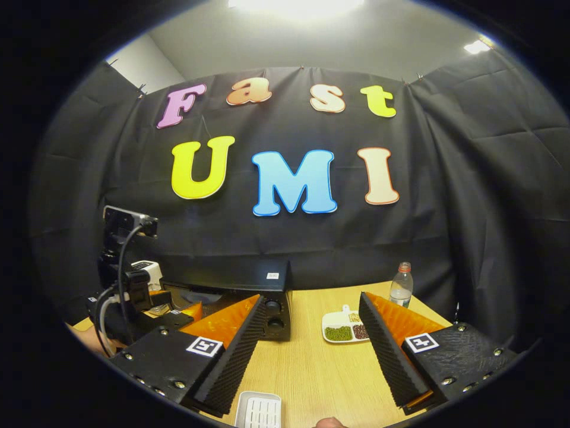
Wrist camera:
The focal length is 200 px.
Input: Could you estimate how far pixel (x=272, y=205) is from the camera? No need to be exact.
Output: The camera is 76 centimeters from pixel (x=272, y=205).
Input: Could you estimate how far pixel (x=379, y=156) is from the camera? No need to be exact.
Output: The camera is 74 centimeters from pixel (x=379, y=156).
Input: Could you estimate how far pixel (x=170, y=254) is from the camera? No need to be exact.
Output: The camera is 79 centimeters from pixel (x=170, y=254).
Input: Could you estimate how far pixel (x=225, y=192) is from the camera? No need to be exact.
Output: The camera is 78 centimeters from pixel (x=225, y=192).
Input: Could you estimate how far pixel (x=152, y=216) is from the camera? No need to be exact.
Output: The camera is 79 centimeters from pixel (x=152, y=216).
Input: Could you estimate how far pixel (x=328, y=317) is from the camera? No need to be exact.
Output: The camera is 45 centimeters from pixel (x=328, y=317).
